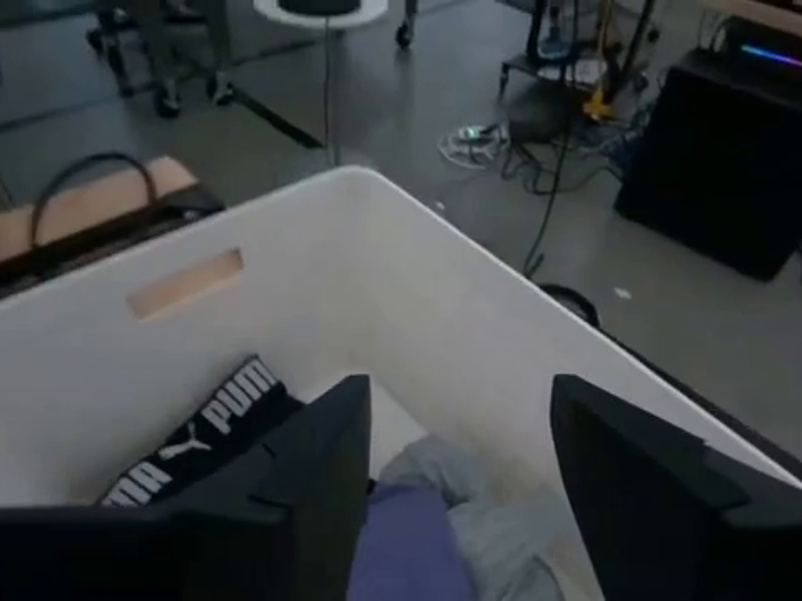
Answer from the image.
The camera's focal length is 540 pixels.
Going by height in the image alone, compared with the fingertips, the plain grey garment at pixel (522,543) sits lower.
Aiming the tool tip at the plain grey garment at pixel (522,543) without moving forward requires 5.6 cm to the right and 19.4 cm down.
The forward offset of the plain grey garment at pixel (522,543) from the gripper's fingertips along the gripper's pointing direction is 15.9 cm.
